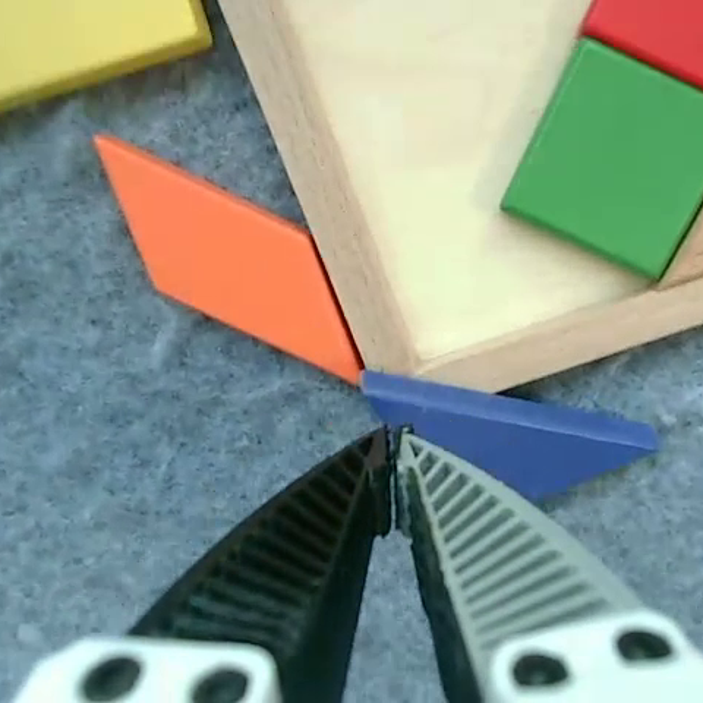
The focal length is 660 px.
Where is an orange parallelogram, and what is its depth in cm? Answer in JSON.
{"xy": [218, 255], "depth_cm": 13.9}
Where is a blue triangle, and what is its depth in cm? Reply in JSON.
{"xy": [541, 447], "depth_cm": 14.3}
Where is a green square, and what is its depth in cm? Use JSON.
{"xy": [629, 150], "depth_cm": 12.8}
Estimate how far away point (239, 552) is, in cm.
9.3
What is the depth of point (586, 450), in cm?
14.3
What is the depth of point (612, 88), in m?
0.125
